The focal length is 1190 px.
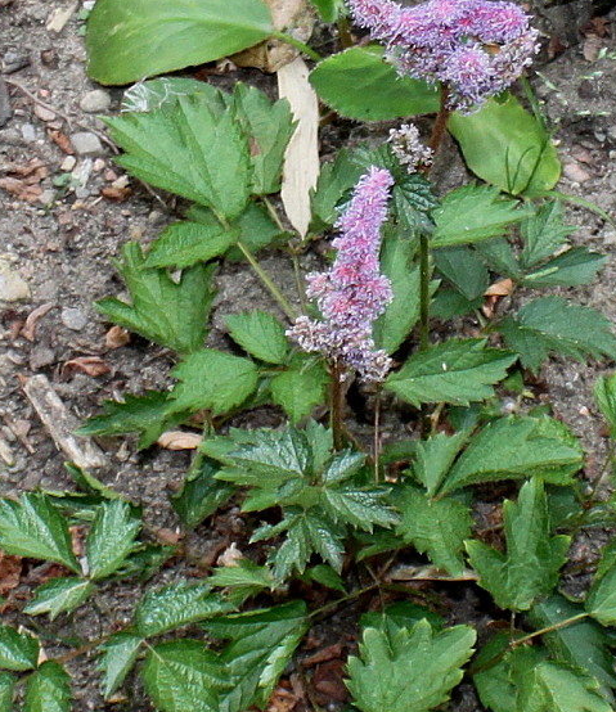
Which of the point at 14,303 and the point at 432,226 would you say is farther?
the point at 14,303

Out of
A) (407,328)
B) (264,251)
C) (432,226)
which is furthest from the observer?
(264,251)

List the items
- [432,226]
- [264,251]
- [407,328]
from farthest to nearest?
[264,251] → [407,328] → [432,226]

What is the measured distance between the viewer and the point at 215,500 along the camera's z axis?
2195 mm

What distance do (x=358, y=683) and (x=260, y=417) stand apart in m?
0.66

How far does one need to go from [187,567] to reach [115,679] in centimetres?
39

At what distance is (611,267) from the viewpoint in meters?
2.50

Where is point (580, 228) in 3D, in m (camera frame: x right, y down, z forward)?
(0.58, -0.27, 2.52)

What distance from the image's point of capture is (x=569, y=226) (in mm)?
2270

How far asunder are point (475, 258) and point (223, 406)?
2.00ft

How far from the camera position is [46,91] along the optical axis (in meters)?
2.68

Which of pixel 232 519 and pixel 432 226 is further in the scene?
pixel 232 519

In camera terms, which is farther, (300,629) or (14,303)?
(14,303)

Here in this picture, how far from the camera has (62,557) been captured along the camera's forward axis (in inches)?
80.0

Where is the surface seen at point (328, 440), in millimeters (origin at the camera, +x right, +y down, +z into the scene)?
(35, 141, 2005)

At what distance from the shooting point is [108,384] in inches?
96.5

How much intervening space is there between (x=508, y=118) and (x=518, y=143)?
58 mm

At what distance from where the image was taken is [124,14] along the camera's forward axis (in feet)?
8.61

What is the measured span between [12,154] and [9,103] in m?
0.13

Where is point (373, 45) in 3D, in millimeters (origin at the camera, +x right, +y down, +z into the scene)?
(142, -673, 2585)

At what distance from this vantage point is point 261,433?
194 cm

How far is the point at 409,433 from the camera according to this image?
93.2 inches

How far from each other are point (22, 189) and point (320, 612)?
1.12 m
